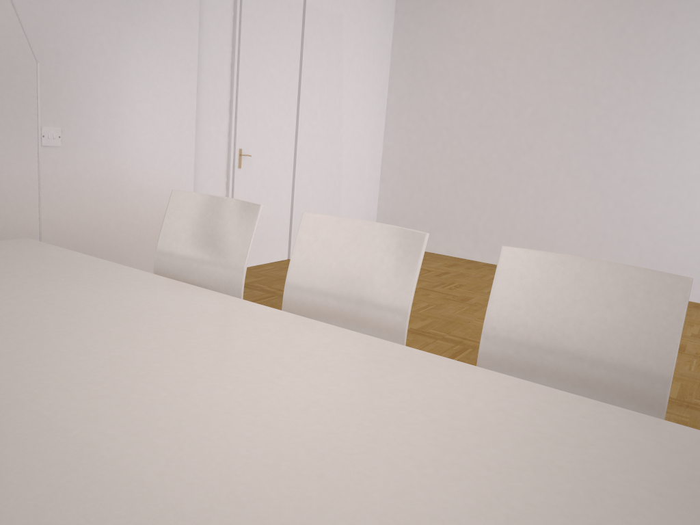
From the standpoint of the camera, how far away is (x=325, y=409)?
1058 mm

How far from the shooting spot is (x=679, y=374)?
3484mm

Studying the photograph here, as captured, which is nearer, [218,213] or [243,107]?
[218,213]

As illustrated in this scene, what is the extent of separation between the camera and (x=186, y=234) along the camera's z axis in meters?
2.35

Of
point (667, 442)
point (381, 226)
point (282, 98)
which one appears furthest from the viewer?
point (282, 98)

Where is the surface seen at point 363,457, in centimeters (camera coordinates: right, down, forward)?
(2, 31, 91)

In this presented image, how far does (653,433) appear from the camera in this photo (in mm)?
1070

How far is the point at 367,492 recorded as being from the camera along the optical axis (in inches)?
32.3

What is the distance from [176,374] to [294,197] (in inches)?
179

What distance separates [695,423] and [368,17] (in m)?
4.85

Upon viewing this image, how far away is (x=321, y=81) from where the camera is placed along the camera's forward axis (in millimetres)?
5734

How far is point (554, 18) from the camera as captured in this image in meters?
5.70

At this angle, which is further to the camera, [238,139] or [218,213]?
[238,139]

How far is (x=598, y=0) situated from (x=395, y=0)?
6.95ft

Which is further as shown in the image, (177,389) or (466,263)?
(466,263)

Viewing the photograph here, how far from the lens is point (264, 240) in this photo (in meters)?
5.40

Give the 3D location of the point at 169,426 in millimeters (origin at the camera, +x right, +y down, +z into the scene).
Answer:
(-284, 279, 954)

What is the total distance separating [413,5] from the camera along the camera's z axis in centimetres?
647

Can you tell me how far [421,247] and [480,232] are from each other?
4.68 metres

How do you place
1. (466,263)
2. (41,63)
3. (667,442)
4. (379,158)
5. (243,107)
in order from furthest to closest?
(379,158), (466,263), (243,107), (41,63), (667,442)

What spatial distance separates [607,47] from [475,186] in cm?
177

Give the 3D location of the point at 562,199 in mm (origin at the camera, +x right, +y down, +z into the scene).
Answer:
(2048, -481, 5848)

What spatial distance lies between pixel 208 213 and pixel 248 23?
2.97 m
